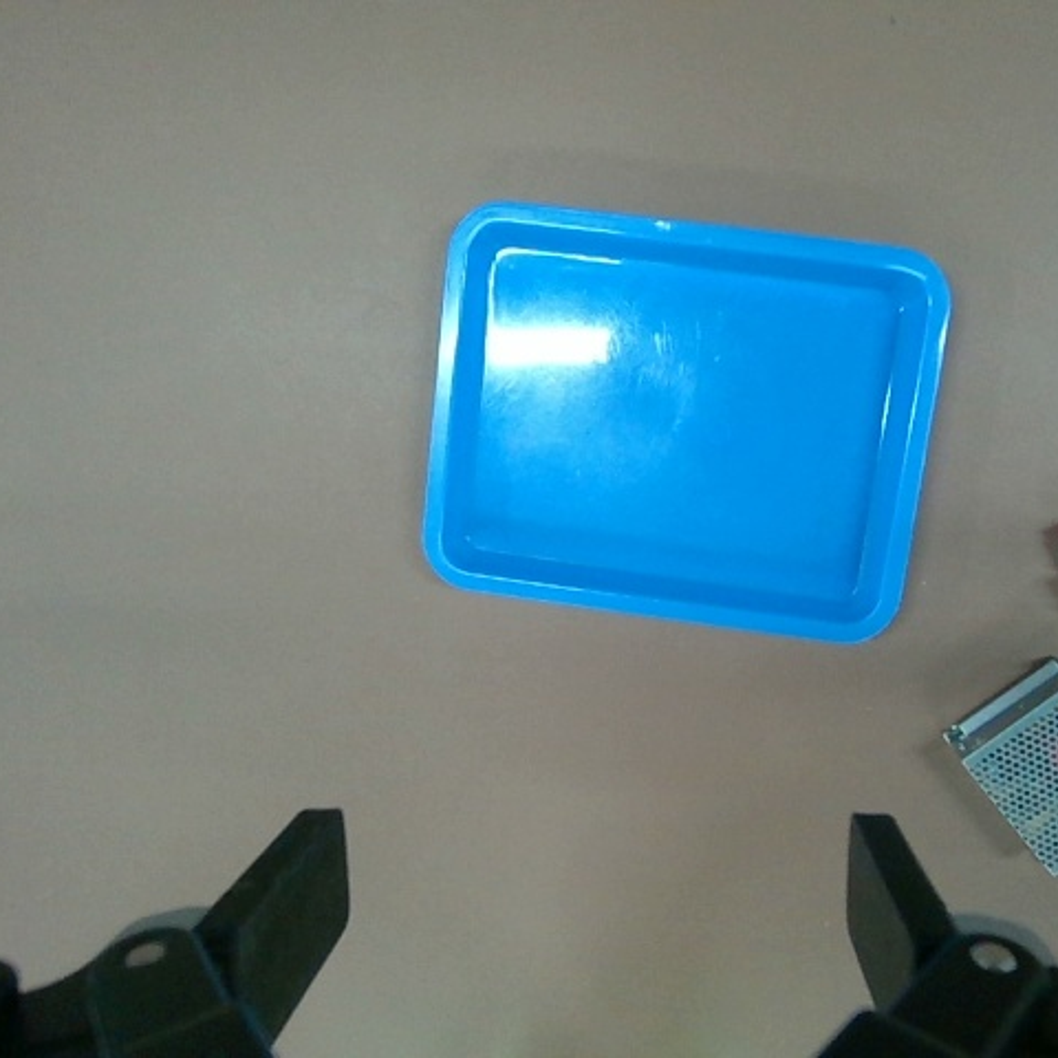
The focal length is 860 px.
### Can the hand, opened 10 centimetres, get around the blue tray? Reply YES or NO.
NO

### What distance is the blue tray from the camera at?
59.9 centimetres

